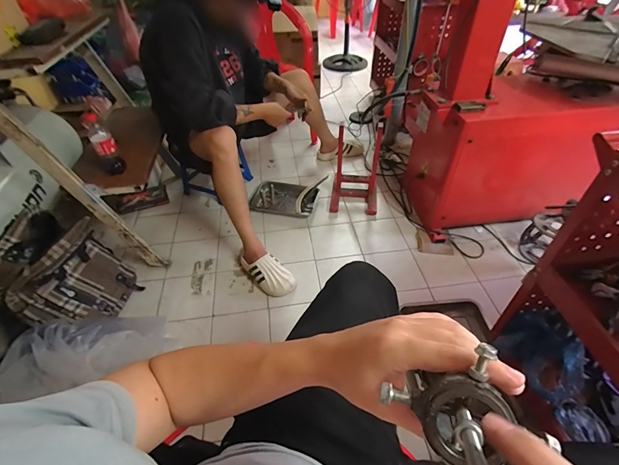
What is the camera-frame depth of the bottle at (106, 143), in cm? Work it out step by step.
Opposite edges: (88, 111), (118, 174)
True span across the line of sight: about 21.9 cm
Span in the image = sqrt((118 - 88)^2 + (174 - 111)^2) = 70 px
Focal length: about 330 px
Distance from the camera = focal length * true span / span in the image = 330 * 21.9 / 70 = 103.2 cm
